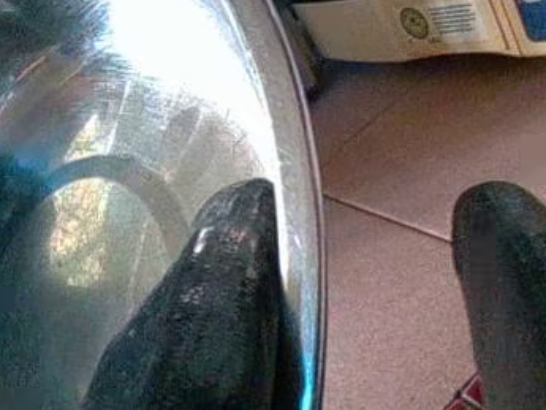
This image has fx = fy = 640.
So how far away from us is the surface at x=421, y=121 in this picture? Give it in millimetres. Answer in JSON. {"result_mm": 333}
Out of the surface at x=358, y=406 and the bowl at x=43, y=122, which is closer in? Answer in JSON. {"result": "bowl at x=43, y=122"}
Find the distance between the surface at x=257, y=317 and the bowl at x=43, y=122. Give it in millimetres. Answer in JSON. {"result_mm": 125}
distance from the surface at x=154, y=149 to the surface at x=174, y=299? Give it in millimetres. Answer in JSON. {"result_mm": 85}
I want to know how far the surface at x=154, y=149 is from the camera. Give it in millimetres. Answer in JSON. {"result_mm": 149}
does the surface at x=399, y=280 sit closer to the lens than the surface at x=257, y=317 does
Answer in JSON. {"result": false}
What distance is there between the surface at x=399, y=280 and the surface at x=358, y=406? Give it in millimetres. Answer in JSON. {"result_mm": 56}
